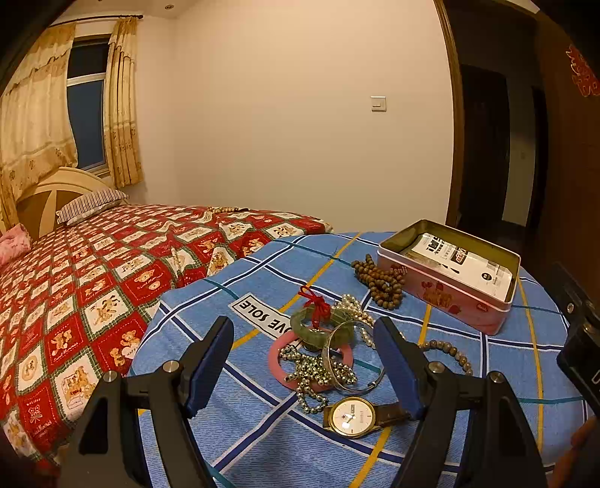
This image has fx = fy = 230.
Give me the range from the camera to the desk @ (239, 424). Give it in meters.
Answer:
0.134 m or so.
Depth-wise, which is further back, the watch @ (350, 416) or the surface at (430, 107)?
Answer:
That would be the surface at (430, 107).
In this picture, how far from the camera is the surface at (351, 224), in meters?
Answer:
Roughly 1.446 m.
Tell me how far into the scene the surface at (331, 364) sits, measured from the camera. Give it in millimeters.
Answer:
Looks like 161 mm.
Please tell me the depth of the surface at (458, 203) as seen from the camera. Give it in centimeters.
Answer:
107.5 cm or so.
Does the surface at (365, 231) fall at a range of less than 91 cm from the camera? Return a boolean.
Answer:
false
